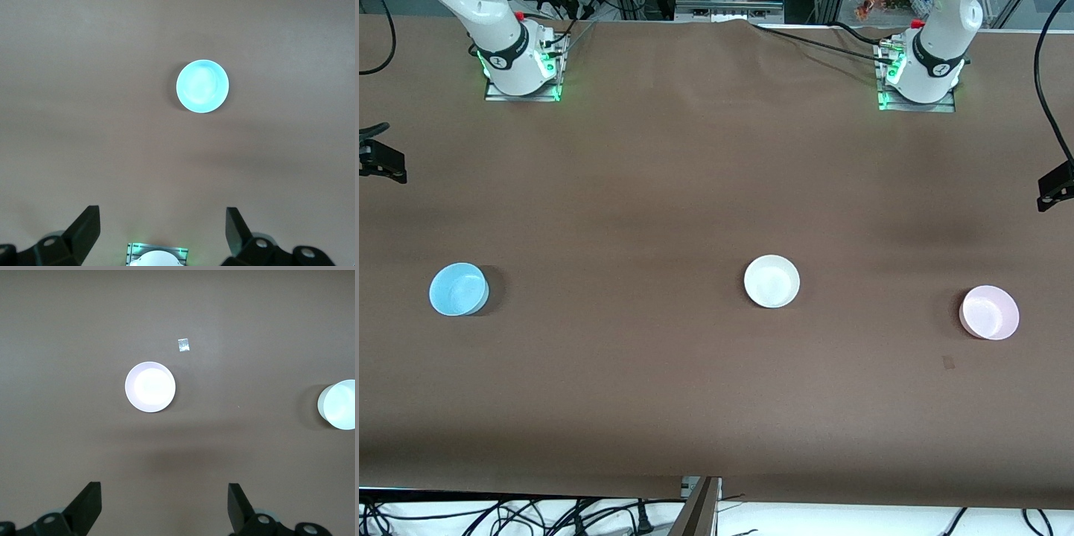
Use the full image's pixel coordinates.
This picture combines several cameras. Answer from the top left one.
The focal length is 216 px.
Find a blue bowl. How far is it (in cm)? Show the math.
Location: (202, 86)
Endpoints: (176, 86), (229, 86)
Size in the image = 229 - 176 = 53 px
Actual size ~ 12.3 cm
Distance = focal length * actual size / size in the image = 216 * 12.3 / 53 = 50.1 cm
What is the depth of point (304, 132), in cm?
56.2
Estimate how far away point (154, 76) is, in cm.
51.9
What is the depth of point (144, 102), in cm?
53.6
